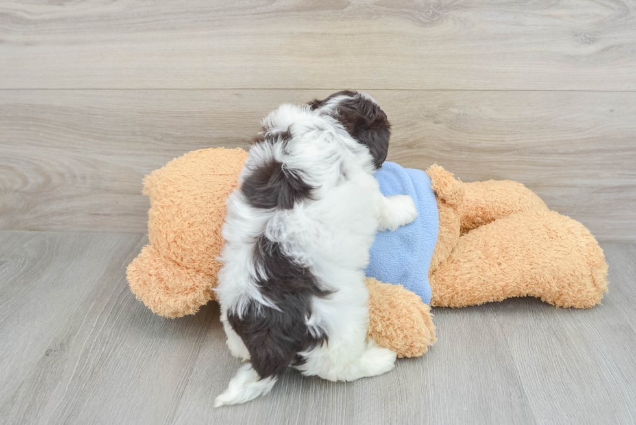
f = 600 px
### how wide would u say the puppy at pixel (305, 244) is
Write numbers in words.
thirteen centimetres

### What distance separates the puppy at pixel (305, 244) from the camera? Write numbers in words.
fifty-one centimetres

